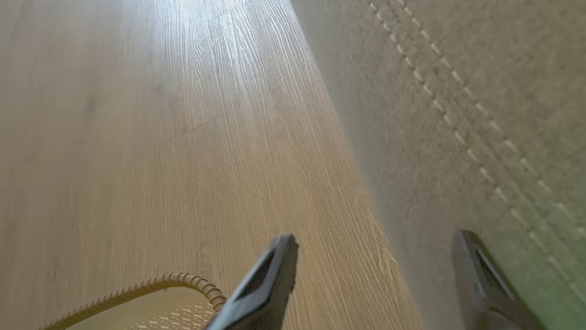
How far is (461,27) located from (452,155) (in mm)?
36

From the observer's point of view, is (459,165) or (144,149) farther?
(144,149)

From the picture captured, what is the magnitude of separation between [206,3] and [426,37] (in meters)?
0.91

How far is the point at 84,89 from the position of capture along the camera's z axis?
934 mm

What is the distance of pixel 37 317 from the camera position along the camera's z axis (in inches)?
24.34

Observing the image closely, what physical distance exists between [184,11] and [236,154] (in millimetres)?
494

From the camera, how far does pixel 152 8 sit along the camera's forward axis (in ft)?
3.36

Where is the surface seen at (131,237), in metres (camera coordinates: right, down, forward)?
(-0.232, 0.108, 0.621)

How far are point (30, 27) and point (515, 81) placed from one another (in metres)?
1.49

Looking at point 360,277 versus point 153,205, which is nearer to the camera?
point 360,277

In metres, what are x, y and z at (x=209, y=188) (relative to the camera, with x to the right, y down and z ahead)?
(-0.119, 0.035, 0.605)

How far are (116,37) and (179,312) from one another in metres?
0.85

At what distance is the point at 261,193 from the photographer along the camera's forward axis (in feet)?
1.83

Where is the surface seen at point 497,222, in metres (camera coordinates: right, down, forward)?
(0.049, 0.014, 0.086)

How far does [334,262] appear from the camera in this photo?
452mm

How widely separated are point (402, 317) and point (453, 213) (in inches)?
12.68

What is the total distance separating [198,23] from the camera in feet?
2.93

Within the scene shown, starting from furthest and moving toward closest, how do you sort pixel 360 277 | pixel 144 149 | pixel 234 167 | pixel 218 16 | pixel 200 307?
pixel 218 16 > pixel 144 149 > pixel 234 167 > pixel 360 277 > pixel 200 307

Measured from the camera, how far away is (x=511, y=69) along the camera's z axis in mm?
87

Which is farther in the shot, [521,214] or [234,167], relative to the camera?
[234,167]

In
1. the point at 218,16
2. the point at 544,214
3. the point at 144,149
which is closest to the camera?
the point at 544,214

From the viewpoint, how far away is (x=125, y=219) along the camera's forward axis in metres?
0.65

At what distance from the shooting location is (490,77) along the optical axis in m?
0.09
